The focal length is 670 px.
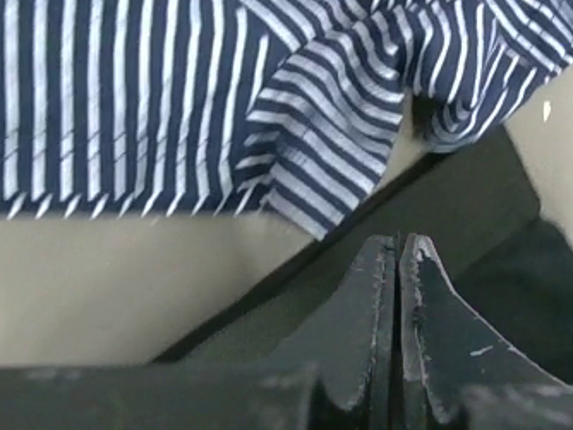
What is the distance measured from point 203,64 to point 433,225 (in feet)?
0.304

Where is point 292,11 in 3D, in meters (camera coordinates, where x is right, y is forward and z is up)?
(0.002, 0.194, 0.059)

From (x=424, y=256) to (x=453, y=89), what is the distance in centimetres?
7.7

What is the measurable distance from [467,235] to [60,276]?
128mm

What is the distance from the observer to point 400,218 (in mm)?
221

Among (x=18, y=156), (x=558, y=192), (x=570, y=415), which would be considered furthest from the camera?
(x=558, y=192)

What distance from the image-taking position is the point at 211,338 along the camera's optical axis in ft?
0.688

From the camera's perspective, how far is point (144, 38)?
0.182 metres

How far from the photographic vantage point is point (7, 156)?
0.584ft

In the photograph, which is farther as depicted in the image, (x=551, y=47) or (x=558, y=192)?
(x=558, y=192)

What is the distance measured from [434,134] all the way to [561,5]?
73 millimetres

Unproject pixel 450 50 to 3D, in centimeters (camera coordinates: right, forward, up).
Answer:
(4.7, 18.8, 4.8)

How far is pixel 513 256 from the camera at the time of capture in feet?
0.774

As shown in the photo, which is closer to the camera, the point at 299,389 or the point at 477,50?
the point at 299,389

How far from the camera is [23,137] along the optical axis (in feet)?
0.584

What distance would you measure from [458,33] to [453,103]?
0.070 ft

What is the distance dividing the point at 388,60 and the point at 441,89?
0.058 feet

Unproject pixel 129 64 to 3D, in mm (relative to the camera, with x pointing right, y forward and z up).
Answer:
(-41, 182, 40)

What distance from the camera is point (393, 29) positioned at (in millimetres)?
191

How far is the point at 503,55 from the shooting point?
0.207 m

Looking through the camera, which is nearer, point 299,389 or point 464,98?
point 299,389

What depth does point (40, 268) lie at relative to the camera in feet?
0.628

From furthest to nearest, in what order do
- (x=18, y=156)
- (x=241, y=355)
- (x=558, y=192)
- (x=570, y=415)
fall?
(x=558, y=192) → (x=241, y=355) → (x=18, y=156) → (x=570, y=415)
